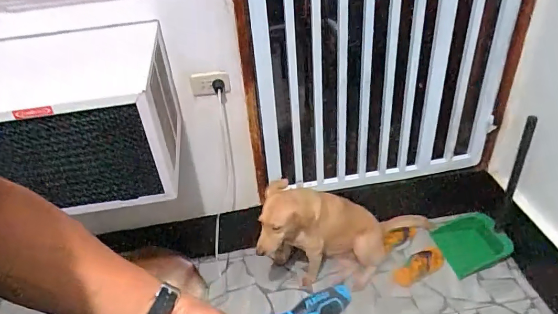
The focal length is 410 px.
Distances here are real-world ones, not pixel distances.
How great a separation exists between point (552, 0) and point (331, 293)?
1.296 metres

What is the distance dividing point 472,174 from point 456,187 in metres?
0.090

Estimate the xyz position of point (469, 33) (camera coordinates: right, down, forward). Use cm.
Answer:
(65.0, -42.3, 139.5)

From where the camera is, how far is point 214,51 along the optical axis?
1.228 metres

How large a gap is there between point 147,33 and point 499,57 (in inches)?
46.50

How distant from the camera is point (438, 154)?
1.700 meters

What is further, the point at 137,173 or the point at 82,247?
the point at 137,173

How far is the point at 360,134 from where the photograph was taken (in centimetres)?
170.4

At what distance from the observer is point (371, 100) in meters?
1.560

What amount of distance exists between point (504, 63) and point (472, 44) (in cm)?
15.2

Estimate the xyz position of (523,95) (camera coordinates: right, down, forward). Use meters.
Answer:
(0.903, -0.228, 1.528)

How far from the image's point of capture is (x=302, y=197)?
137.6cm

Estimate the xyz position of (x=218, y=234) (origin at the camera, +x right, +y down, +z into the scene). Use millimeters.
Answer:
(-256, 324, 1710)

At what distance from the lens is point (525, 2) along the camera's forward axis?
4.228 ft

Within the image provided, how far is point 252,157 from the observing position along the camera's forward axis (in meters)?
1.529

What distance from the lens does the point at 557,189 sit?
156.4cm

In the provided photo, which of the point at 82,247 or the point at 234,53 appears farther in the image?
the point at 234,53

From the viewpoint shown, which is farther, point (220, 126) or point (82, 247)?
point (220, 126)

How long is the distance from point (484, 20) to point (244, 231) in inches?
46.37

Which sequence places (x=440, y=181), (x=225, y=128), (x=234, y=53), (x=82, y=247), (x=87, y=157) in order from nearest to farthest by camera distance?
(x=82, y=247) < (x=87, y=157) < (x=234, y=53) < (x=225, y=128) < (x=440, y=181)

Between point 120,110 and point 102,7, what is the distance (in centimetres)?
41.3

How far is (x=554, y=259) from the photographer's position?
5.181 feet

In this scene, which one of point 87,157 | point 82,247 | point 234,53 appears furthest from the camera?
point 234,53
